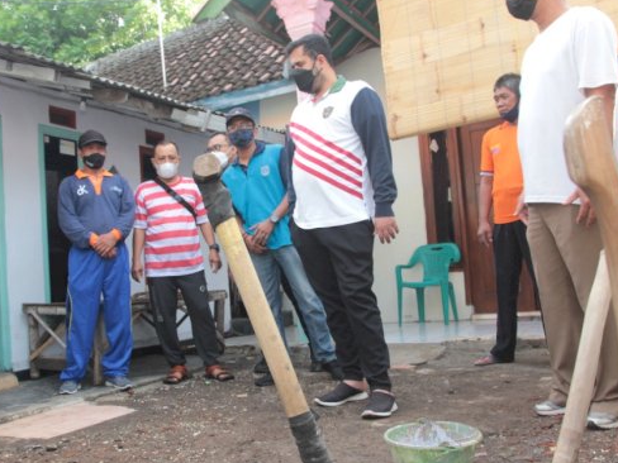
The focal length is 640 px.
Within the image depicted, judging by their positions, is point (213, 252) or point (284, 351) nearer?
point (284, 351)

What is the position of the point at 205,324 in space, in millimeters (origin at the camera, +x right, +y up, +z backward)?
(-886, -799, -5433)

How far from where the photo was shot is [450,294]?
8178 millimetres

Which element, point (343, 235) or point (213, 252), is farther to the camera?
point (213, 252)

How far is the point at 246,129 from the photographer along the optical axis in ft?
17.0

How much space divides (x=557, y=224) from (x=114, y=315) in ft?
11.9

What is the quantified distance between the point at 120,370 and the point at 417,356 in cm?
255

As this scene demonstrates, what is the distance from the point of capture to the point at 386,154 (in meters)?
3.66

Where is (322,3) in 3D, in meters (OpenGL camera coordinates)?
(0.13, 2.37, -6.80)

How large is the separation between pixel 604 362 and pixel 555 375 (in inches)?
12.9

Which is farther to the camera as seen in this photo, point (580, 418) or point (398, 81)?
point (398, 81)

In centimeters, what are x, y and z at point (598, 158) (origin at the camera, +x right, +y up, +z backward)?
(41, 10, -96)

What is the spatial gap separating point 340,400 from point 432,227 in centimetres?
505

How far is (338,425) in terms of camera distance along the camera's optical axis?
11.1 ft

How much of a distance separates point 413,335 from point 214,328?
2551 millimetres

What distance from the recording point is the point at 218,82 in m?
10.1

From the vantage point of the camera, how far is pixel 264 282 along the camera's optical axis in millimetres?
5132

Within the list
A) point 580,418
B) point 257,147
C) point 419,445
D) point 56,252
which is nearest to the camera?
point 580,418

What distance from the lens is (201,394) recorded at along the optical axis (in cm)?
474

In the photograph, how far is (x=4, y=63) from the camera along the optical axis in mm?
4996

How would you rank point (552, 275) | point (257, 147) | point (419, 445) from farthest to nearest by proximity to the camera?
point (257, 147), point (552, 275), point (419, 445)

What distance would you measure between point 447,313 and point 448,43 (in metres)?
3.67

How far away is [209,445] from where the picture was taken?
330 cm
